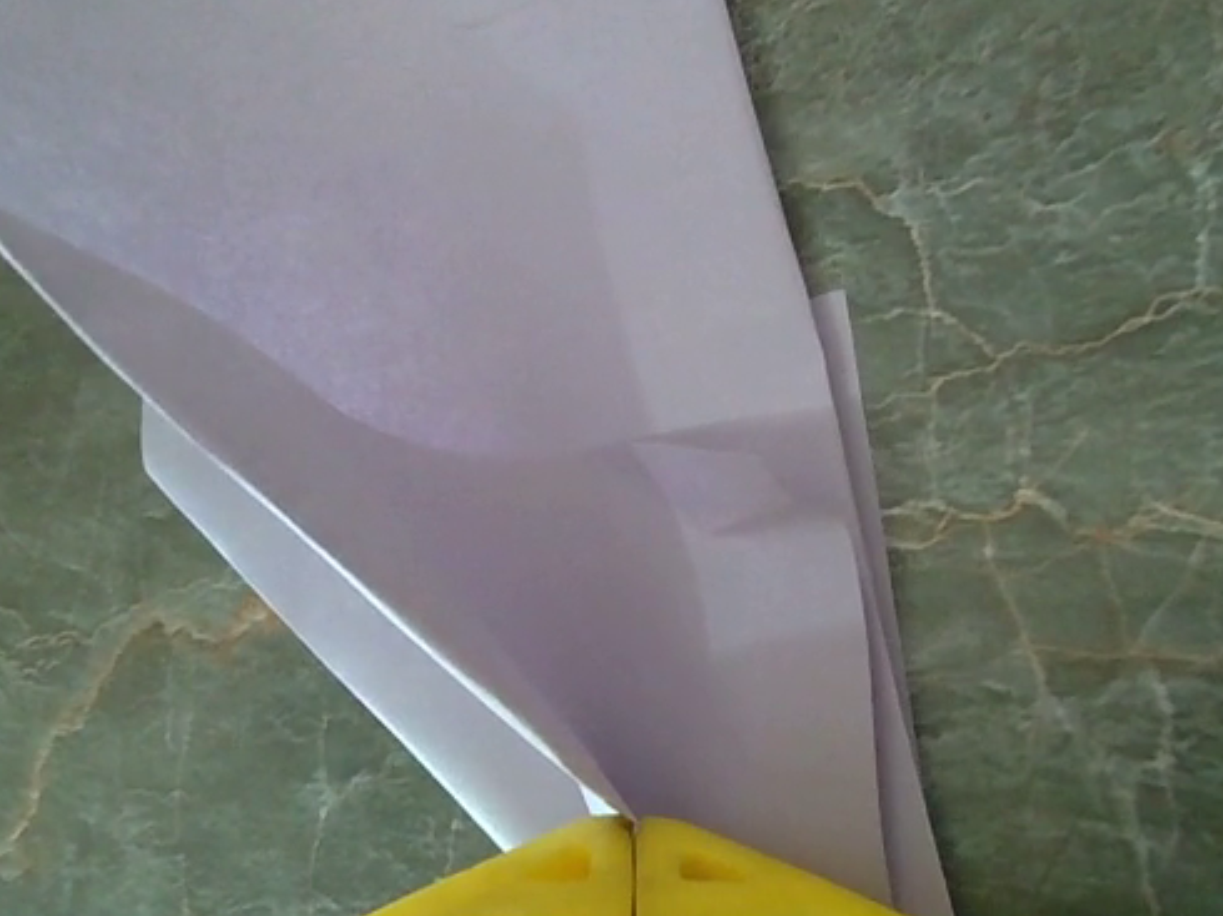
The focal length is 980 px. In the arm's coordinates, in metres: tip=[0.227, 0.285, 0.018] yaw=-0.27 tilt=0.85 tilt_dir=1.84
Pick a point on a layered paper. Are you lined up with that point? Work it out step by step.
Layered paper: pixel (460, 285)
Spot straight below the gripper: (663, 864)
Offset right in the image ~ -0.027 m
Offset up in the image ~ 0.067 m
Image right, in the arm's axes = (cos(yaw), sin(yaw)) = (cos(-0.27), sin(-0.27)) = (0.964, -0.267)
Image up, in the arm's axes = (-sin(yaw), cos(yaw)) = (0.267, 0.964)
Move = offset right * image right + offset up * image up = -0.027 * (0.964, -0.267) + 0.067 * (0.267, 0.964) = (-0.008, 0.072) m
Target = tip + move = (0.227, 0.285) + (-0.008, 0.072) = (0.219, 0.357) m
Distance to move = sqrt((-0.008)**2 + 0.072**2) = 0.072 m
Lined up (within 0.02 m)? 0.072 >= 0.02, so no
